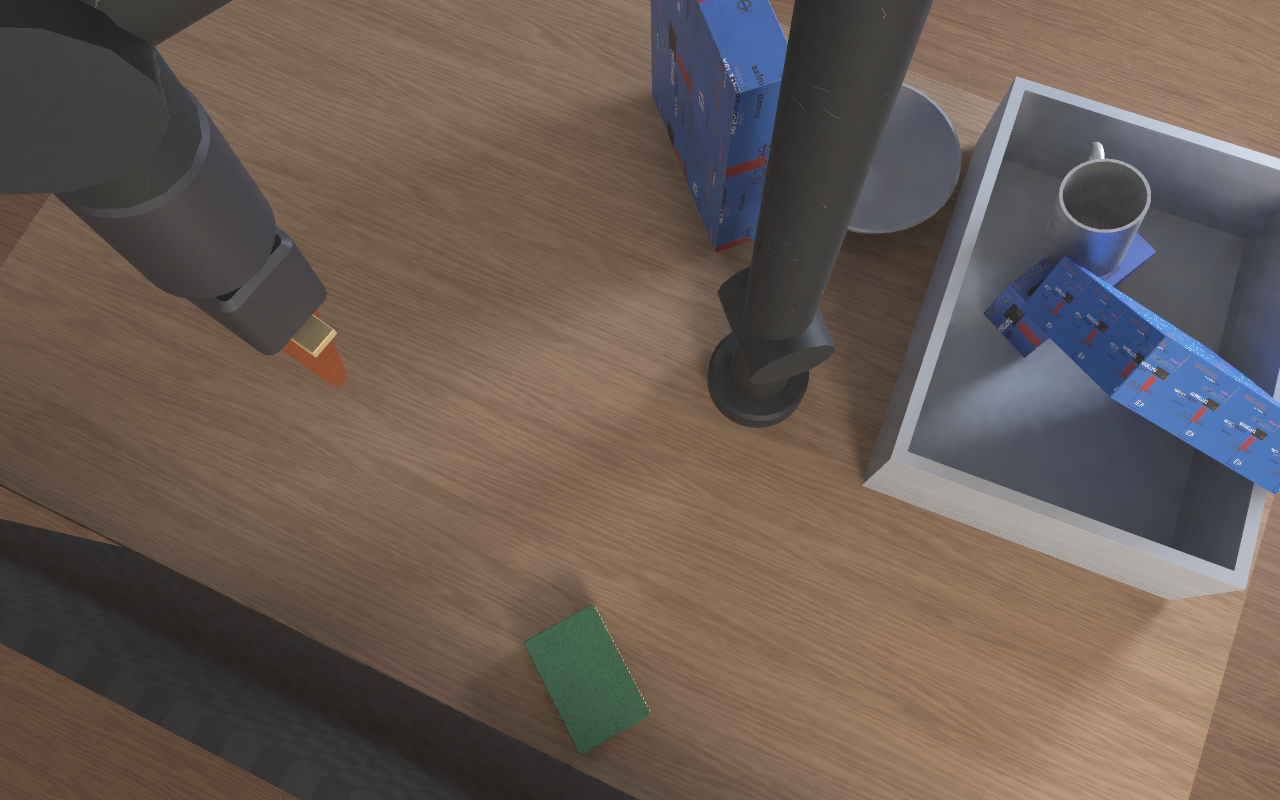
is the sponge at column 587, row 679 further away than 0.35 m from cam
[A] No
[B] Yes
B
is the point at column 1127, row 194 further away than 1 m from cam
[A] No
[B] Yes
A
is the mug at column 1097, row 206 further away than 2 m from cam
[A] Yes
[B] No
B
is the box at column 719, row 103 further away than 0.4 m from cam
[A] No
[B] Yes
B
is the point at column 725, row 356 further away than 0.5 m from cam
[A] Yes
[B] No
A
is the point at column 979, row 208 further away than 0.4 m from cam
[A] Yes
[B] No
A
